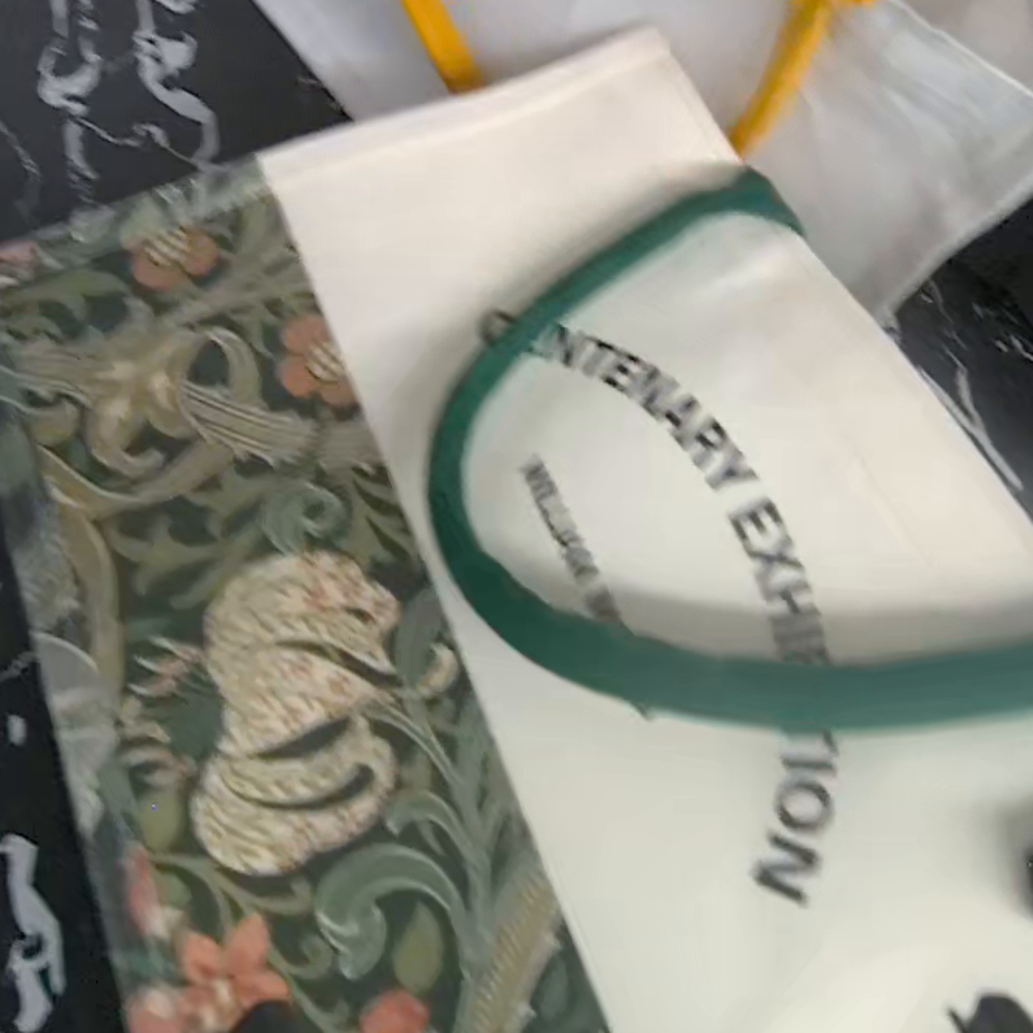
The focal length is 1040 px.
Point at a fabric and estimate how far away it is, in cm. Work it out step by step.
Pixel: (306, 841)
Edge pixels: (108, 927), (501, 771)
Span in pixels = sqrt((501 - 108)^2 + (927 - 771)^2) = 423 px
Real span: about 8.9 cm
Distance from the camera = focal length * real span / span in pixels = 1040 * 8.9 / 423 = 21.9 cm
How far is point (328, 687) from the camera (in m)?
0.246
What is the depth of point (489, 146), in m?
0.322
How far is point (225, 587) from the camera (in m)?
0.257
